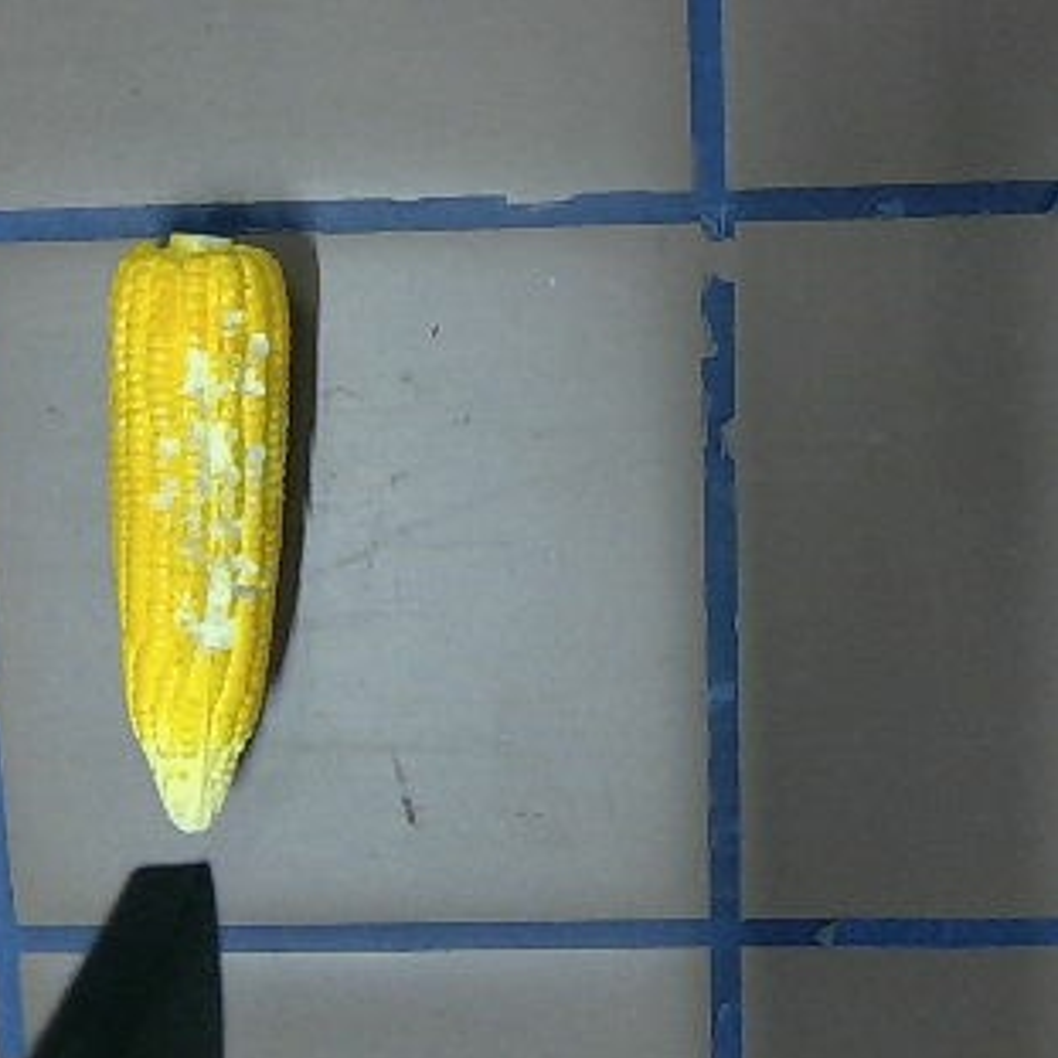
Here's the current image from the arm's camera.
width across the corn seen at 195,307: 48 mm.
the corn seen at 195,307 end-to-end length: 180 mm.
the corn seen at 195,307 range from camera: 449 mm.
